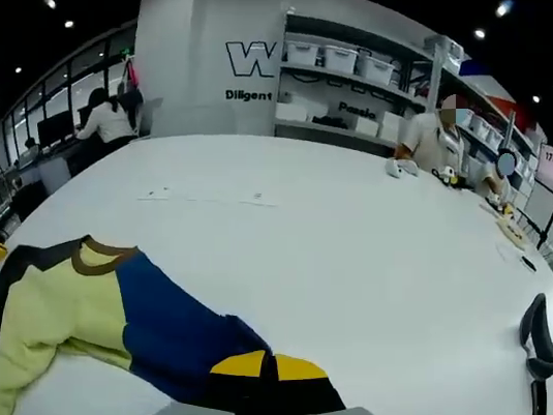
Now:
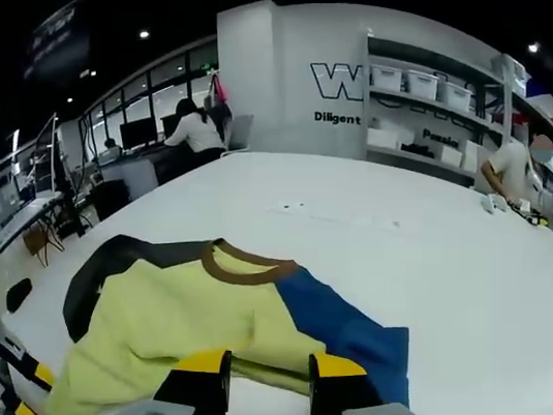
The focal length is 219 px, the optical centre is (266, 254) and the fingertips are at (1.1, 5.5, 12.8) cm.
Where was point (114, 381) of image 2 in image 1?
[18, 369]
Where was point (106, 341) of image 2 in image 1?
[11, 338]
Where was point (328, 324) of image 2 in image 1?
[148, 303]
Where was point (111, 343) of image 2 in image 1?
[13, 339]
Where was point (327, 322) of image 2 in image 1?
[148, 301]
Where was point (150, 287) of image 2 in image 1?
[33, 288]
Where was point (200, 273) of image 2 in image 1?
[69, 270]
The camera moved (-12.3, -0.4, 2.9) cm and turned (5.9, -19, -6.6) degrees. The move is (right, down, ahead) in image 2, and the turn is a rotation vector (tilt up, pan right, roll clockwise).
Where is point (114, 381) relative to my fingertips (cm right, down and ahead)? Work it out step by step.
Same point in image 1: (18, 369)
Lens distortion: too large to triangulate
Depth by eye: about 14.6 cm
Right of the camera: about -14.8 cm
Down from the camera: about 12.3 cm
Offset = (right, down, depth) - fingertips = (-14.8, 12.3, 14.6) - (1.1, 5.5, 12.8) = (-15.9, 6.8, 1.8) cm
Is that point where the fingertips would close? no
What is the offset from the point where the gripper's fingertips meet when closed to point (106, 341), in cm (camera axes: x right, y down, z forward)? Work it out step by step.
Same point in image 1: (11, 338)
Lens distortion: too large to triangulate
Depth by eye: about 17.4 cm
Right of the camera: about -17.1 cm
Down from the camera: about 9.3 cm
Offset = (right, down, depth) - fingertips = (-17.1, 9.3, 17.4) - (1.1, 5.5, 12.8) = (-18.2, 3.8, 4.6) cm
Is that point where the fingertips would close? no
